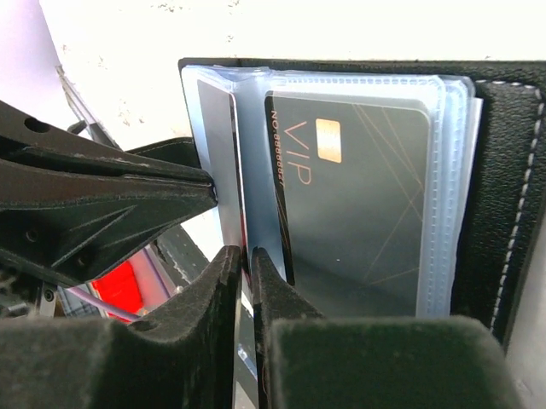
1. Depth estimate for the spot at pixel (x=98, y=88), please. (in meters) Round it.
Looks like 0.37m.
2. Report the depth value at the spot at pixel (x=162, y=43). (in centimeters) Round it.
That's 19cm.
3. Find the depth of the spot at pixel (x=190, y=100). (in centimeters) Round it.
Approximately 16cm.
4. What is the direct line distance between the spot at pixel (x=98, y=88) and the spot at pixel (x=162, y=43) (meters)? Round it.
It's about 0.22m.
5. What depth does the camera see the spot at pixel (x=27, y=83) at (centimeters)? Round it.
Looks like 57cm.
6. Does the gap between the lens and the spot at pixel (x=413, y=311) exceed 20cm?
no
